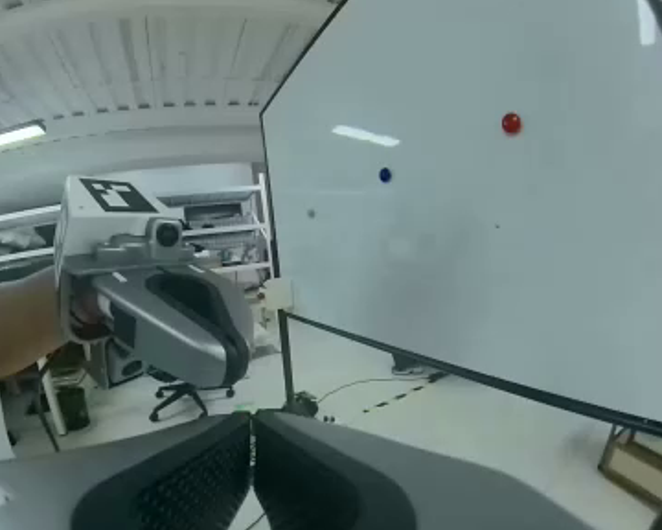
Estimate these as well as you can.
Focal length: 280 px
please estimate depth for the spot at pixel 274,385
84.2 in
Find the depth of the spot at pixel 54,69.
51.2 in
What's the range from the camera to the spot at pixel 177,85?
87.9 in
